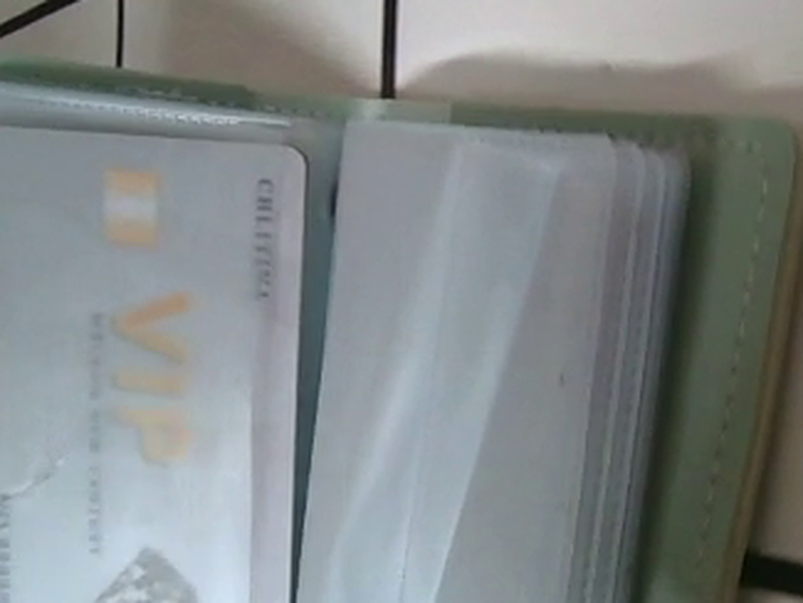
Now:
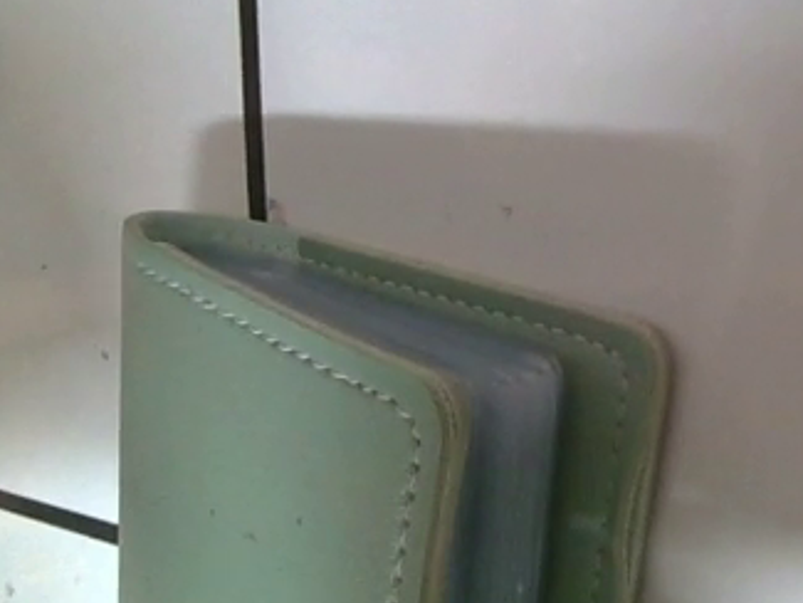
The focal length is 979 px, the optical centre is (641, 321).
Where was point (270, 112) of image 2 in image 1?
[405, 21]
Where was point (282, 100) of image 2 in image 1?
[416, 8]
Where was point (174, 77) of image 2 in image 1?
[328, 9]
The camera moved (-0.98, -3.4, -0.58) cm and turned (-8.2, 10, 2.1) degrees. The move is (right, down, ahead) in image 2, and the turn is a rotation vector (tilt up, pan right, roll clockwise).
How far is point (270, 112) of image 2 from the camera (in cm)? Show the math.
Same point in image 1: (405, 21)
Lens distortion: small
With the camera's turn undone = (405, 21) rotated by (8.2, -10, -2.1) degrees = (178, -153)
Disparity in y = -153 - 112 = -265 px
Pixels from centre = -153 - 321 = -474 px
Depth = (focal length * move down - pixels from centre * move ahead) / disparity = (979 * (-3.4) - (-474) * (-0.58)) / (-265) = (-3328.6 - 274.92) / (-265) = -3603.52 / (-265) = 13.6 cm
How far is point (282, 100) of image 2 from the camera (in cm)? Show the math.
Same point in image 1: (416, 8)
Lens distortion: small
With the camera's turn undone = (416, 8) rotated by (8.2, -10, -2.1) degrees = (190, -168)
Disparity in y = -168 - 100 = -268 px
Pixels from centre = -168 - 321 = -489 px
Depth = (focal length * move down - pixels from centre * move ahead) / disparity = (979 * (-3.4) - (-489) * (-0.58)) / (-268) = (-3328.6 - 283.62) / (-268) = -3612.22 / (-268) = 13.5 cm
